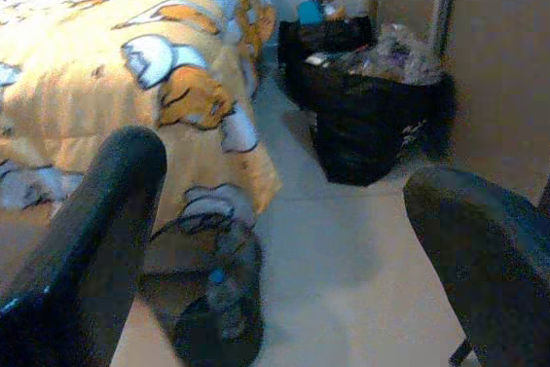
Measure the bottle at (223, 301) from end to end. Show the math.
Actual size ≈ 13.7 cm
Opposite edges: (218, 268), (230, 338)
Size in pixels = √((230 − 218)² + (338 − 268)²) = 71 px
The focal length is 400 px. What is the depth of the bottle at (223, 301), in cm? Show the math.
Distance from the camera = focal length × actual size / size in pixels = 400 × 13.7 / 71 = 77.2 cm
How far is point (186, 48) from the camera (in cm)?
76.2
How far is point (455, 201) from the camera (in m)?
0.08
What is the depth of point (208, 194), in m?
0.82
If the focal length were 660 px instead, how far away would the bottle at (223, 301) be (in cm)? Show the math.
Distance from the camera = focal length × actual size / size in pixels = 660 × 13.7 / 71 = 127.4 cm
